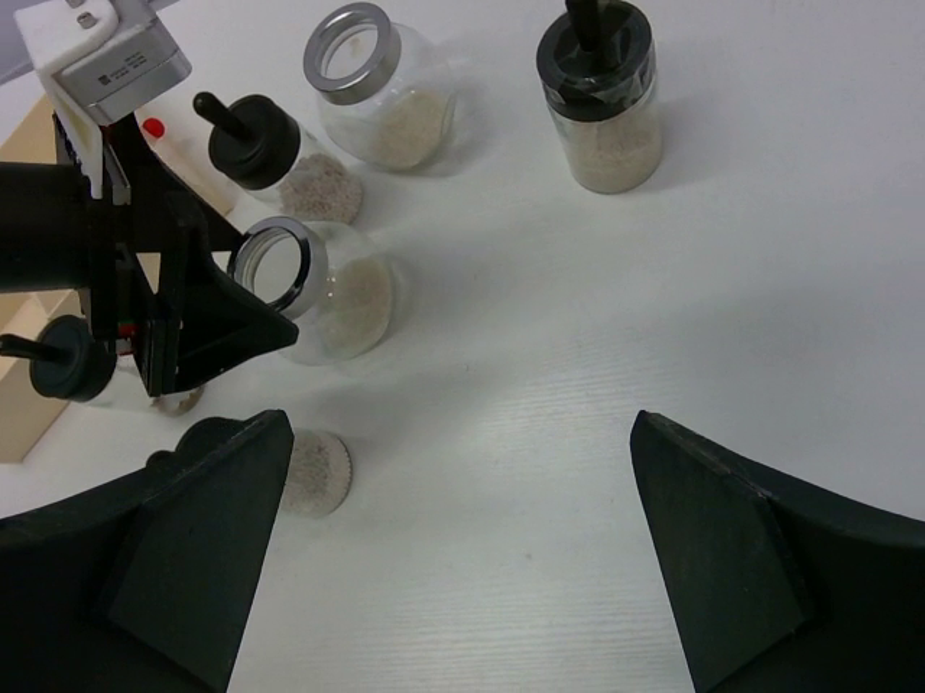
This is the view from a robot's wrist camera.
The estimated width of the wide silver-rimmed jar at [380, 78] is 12 centimetres.
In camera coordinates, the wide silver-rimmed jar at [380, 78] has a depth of 37 centimetres.
